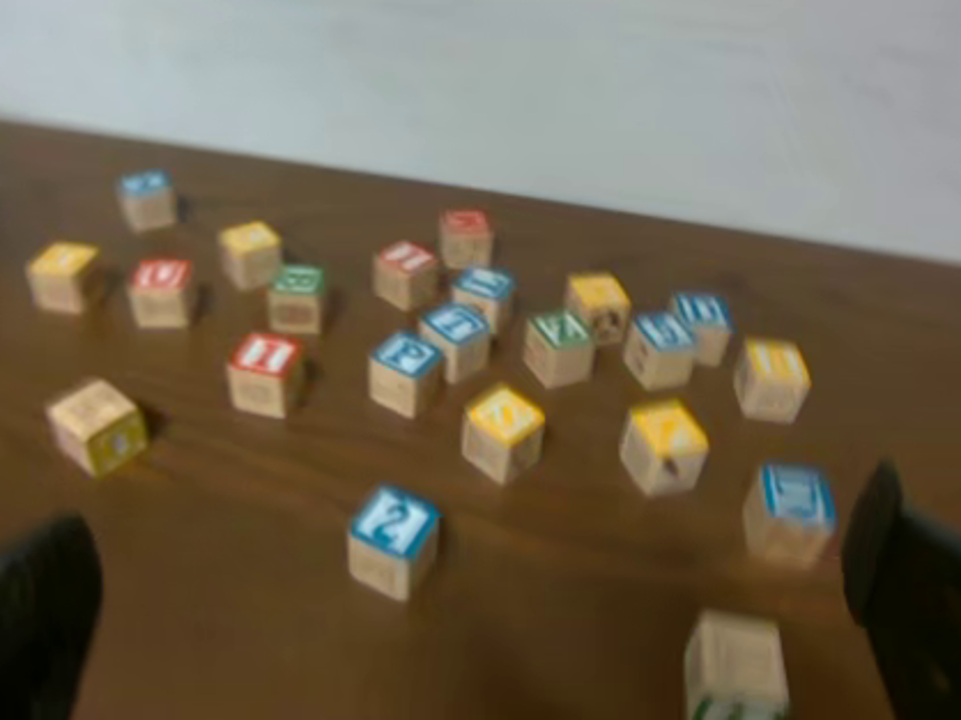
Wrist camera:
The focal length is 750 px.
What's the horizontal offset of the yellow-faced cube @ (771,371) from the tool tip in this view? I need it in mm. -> 170 millimeters right or so.
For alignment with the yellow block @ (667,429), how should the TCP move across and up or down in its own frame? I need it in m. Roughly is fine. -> It's 0.10 meters right and 0.14 meters down.
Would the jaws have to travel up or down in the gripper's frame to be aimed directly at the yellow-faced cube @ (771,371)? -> You'd move down.
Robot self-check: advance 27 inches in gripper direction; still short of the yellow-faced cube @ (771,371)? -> no
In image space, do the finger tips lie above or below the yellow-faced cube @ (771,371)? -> The finger tips appear below the yellow-faced cube @ (771,371) in the 2D image.
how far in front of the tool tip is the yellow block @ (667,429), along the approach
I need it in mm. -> 242 millimeters from the fingertips.
